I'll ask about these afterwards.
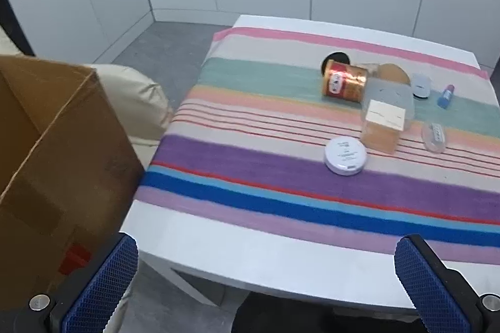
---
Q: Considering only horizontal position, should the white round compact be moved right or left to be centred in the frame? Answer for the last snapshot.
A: left
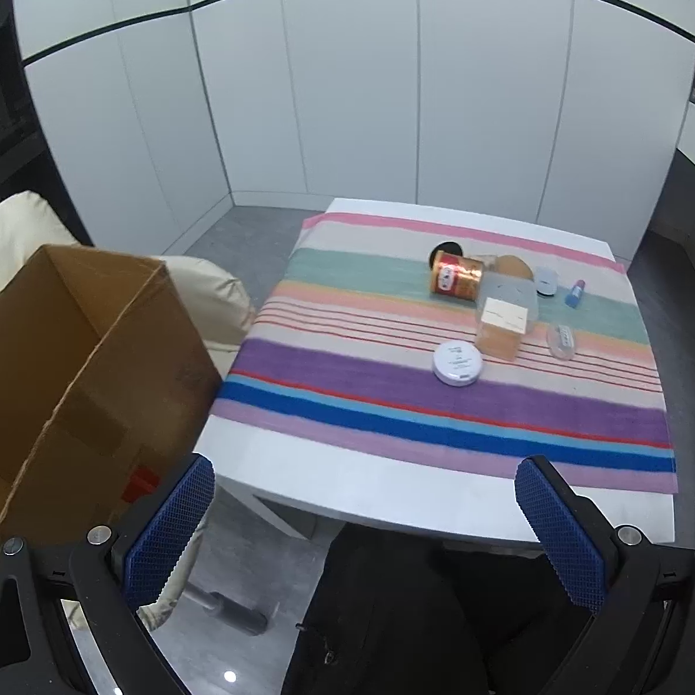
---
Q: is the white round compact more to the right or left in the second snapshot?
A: right
